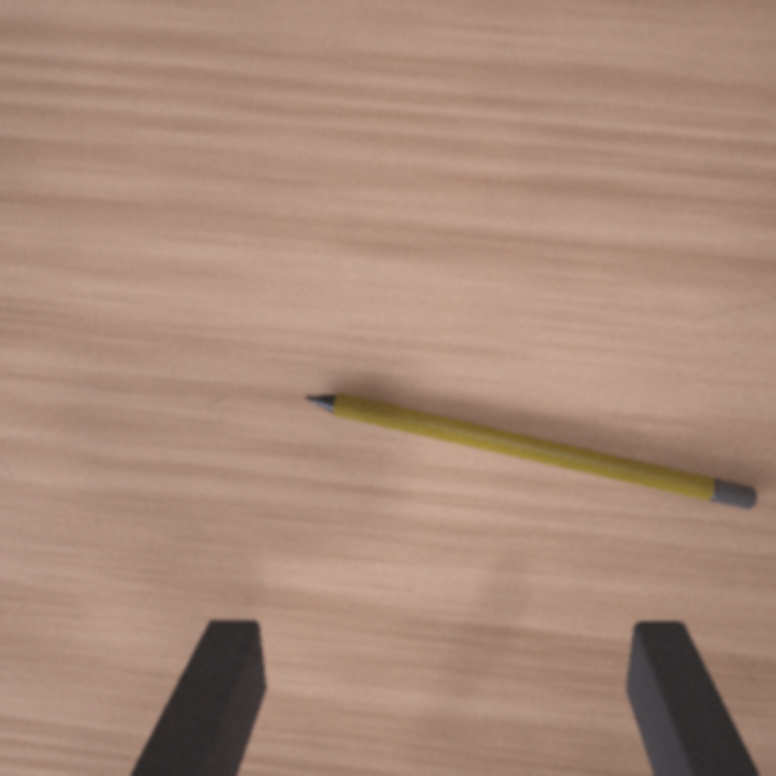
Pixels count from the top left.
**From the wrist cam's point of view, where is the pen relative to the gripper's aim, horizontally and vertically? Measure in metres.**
right by 0.026 m; up by 0.006 m

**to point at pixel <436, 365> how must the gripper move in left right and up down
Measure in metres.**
left by 0.003 m; up by 0.029 m

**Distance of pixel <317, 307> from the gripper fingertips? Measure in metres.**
~0.104 m

